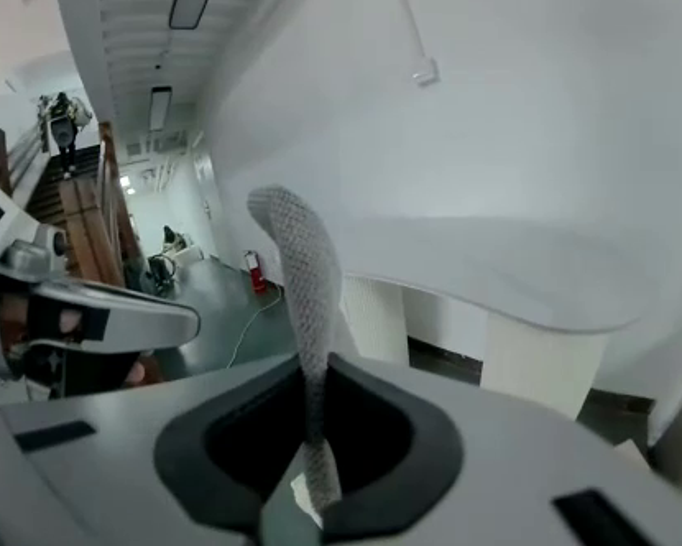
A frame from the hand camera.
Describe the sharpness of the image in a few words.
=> Slightly blurry and soft.
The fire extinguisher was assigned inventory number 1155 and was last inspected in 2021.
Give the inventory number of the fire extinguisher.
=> The fire extinguisher's inventory number is 1155.
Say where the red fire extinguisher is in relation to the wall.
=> The red fire extinguisher is on the floor next to the white wall.
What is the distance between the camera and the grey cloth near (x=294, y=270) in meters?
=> 0.10 m, roughly.
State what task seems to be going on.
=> The gripper seems to be holding up a piece of grey textured fabric.
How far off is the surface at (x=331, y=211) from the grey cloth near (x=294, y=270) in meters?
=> The distance is about 1.44 m.
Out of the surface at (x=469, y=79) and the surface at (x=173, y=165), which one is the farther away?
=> The surface at (x=173, y=165), it's more distant.
